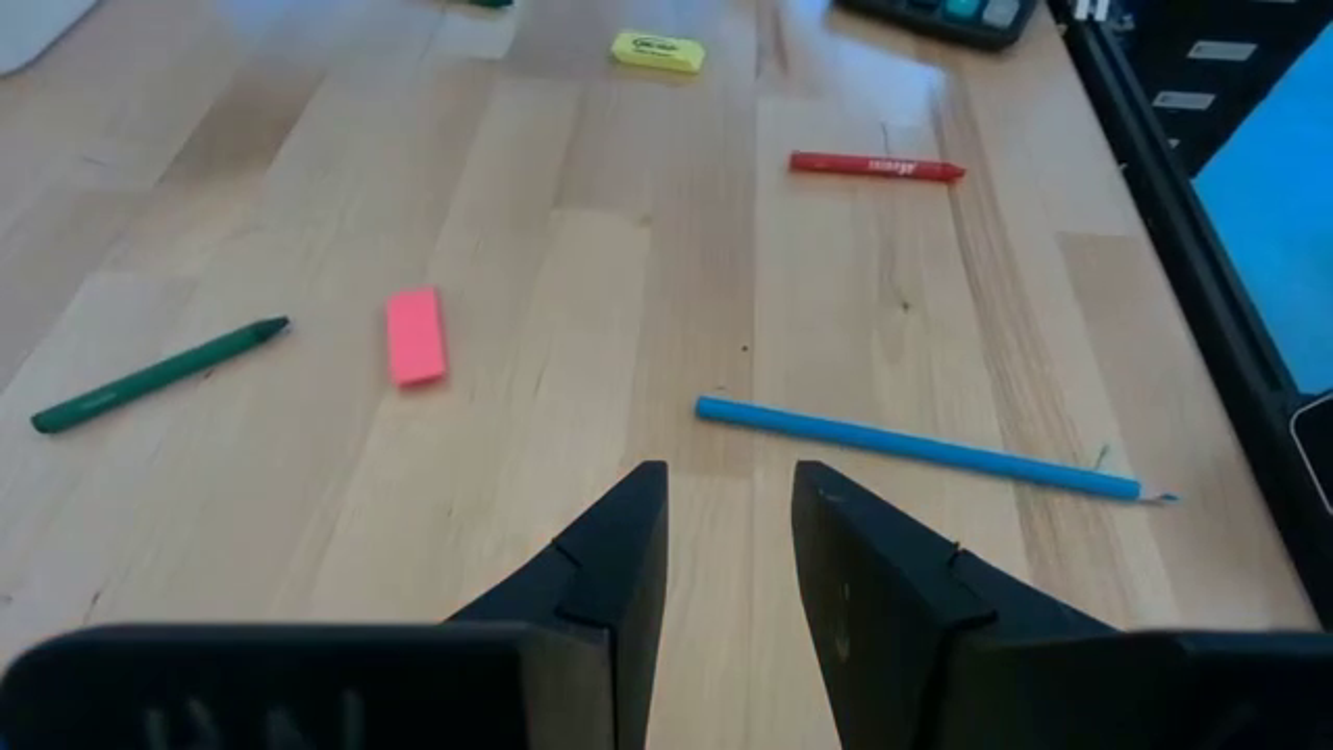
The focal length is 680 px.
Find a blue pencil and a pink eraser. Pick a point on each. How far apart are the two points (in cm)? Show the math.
Blue pencil: at (915, 451), depth ~ 24.5 cm
Pink eraser: at (417, 336), depth ~ 26.6 cm
Offset across the image ~ 19.4 cm
Depth offset = 26.6 - 24.5 = 2.1 cm
Straight-line distance = sqrt(offset across the image**2 + depth offset**2) = sqrt(19.4**2 + 2.1**2) = 19.5 cm
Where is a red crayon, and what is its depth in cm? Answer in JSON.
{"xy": [875, 165], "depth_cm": 33.1}
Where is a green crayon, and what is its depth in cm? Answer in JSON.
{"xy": [159, 376], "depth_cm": 25.3}
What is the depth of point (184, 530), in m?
0.226
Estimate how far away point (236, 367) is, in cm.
26.2
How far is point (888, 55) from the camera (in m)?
0.393
